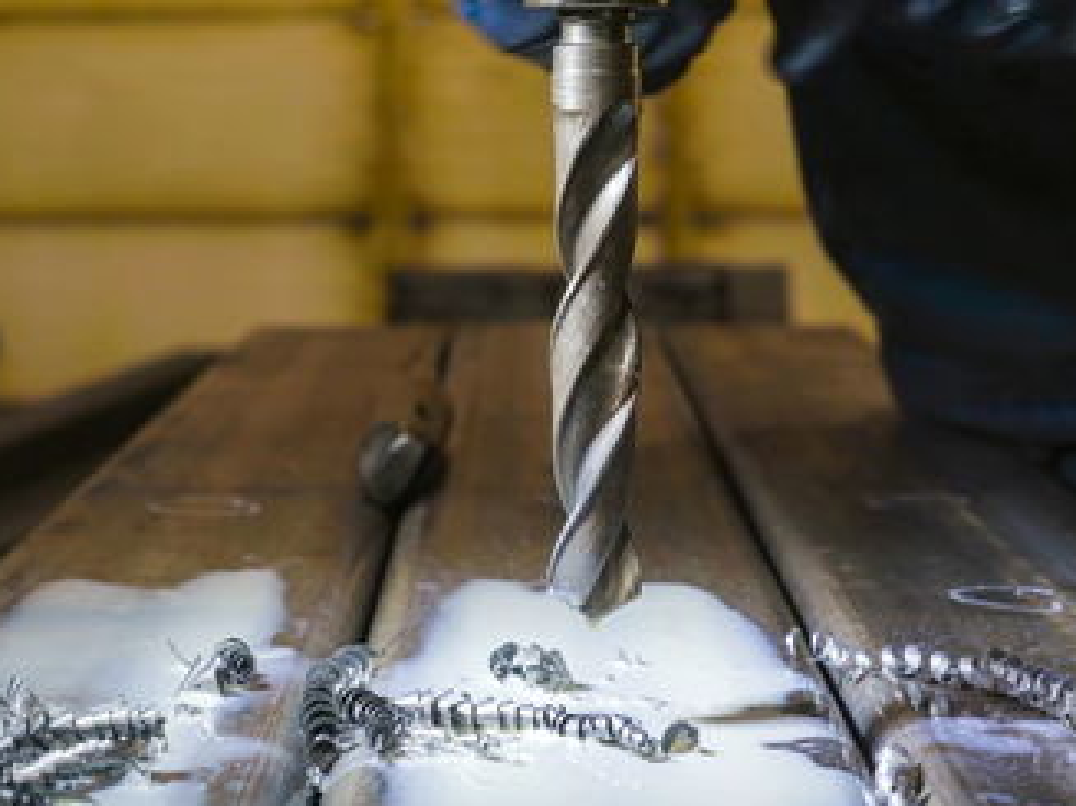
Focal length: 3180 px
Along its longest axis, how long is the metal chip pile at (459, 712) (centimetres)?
8.9 centimeters
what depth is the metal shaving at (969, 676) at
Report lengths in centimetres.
75.6 centimeters
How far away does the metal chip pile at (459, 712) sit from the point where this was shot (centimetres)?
72.3 centimeters
